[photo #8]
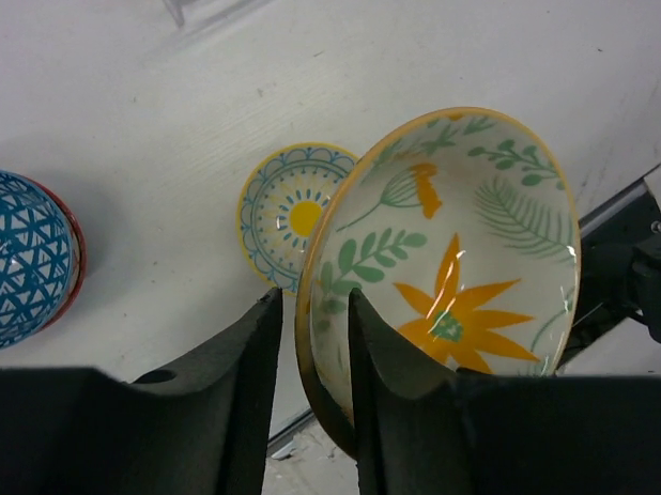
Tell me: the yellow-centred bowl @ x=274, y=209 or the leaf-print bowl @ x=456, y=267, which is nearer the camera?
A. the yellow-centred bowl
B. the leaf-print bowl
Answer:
B
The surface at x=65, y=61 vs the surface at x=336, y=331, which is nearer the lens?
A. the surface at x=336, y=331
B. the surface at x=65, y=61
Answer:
A
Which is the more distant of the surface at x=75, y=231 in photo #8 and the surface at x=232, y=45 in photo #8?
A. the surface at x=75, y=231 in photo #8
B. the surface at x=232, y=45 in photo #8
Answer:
B
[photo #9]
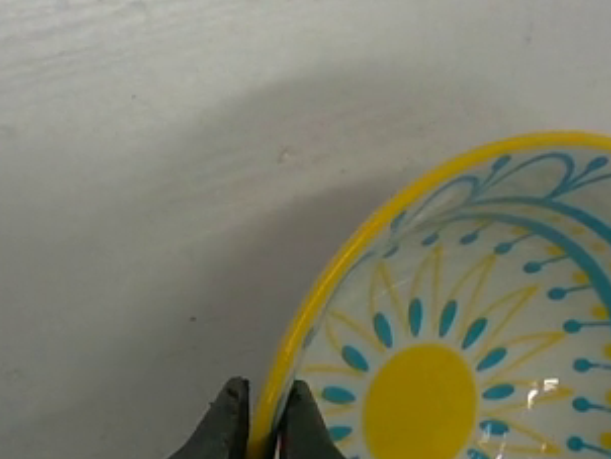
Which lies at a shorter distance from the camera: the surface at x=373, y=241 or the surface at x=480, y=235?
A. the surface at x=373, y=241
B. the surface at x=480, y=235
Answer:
A
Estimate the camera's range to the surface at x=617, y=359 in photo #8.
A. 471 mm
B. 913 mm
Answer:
A
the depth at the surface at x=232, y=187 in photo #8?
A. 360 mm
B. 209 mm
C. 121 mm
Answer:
A
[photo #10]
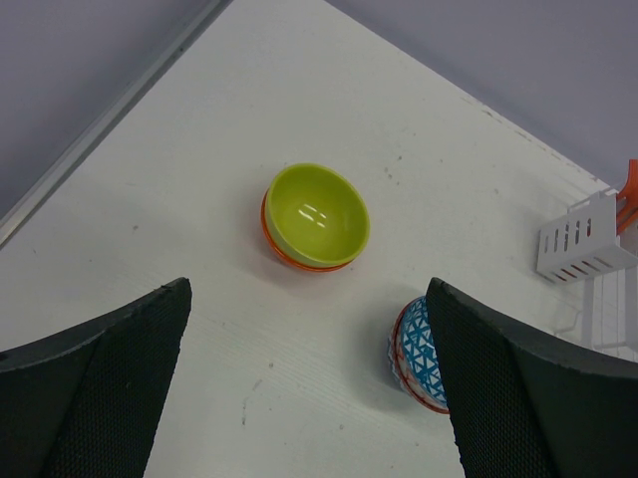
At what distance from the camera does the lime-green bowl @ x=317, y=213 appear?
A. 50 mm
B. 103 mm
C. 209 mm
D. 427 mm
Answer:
D
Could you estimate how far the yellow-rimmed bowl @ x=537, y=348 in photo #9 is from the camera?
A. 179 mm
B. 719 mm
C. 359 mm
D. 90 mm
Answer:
A
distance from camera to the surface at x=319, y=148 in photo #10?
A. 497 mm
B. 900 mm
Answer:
A
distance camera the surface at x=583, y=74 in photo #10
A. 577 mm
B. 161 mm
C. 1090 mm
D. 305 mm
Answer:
A
